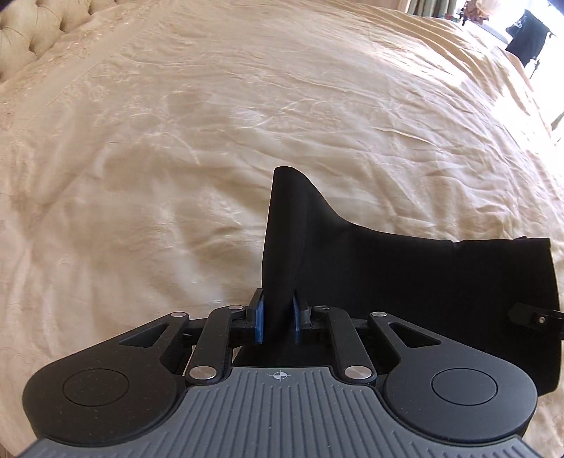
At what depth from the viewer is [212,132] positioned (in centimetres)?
33.4

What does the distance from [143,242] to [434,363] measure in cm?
27.6

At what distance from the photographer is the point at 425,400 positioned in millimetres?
46

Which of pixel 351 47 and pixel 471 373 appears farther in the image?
pixel 351 47

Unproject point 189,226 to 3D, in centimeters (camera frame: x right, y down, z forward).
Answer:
(-9.6, -0.9, 27.0)

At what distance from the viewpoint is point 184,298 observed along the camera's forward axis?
0.771 ft

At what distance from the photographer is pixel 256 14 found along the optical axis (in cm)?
64.4

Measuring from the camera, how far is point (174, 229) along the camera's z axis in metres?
0.27

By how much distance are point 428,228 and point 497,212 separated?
0.15 metres

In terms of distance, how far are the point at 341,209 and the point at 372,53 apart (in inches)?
22.06

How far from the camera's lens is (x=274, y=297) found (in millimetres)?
136

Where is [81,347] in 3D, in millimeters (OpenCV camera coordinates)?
(-206, 117, 197)

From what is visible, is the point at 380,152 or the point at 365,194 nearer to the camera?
the point at 365,194

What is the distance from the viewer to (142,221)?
26.8cm

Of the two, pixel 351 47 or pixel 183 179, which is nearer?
pixel 183 179

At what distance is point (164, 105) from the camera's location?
367 millimetres

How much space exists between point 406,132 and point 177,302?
40.3 cm

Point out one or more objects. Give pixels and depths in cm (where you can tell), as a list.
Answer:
- black pants (405, 278)
- cream bedspread (176, 140): 32.5 cm
